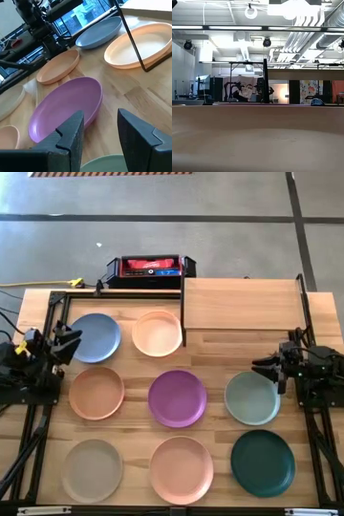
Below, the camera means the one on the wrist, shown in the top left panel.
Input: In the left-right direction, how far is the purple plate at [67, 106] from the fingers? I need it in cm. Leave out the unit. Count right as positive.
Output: -5.5
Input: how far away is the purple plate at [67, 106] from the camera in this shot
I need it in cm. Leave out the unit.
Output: 40.2
